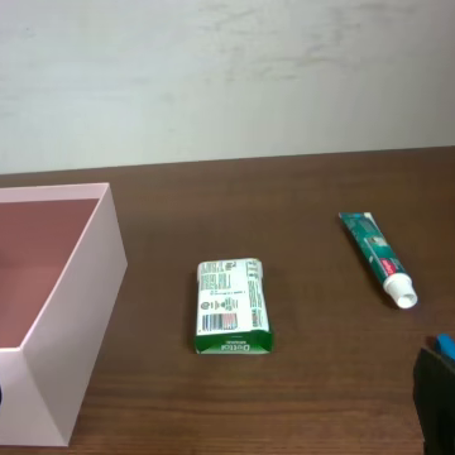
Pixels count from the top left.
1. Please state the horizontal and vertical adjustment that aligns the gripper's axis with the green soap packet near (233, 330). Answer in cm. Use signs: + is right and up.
(2.6, -11.7)
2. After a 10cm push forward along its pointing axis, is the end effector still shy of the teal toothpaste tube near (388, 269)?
yes
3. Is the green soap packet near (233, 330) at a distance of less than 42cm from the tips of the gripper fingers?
yes
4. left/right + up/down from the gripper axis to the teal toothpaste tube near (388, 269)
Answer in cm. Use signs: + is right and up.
(16.0, -10.4)
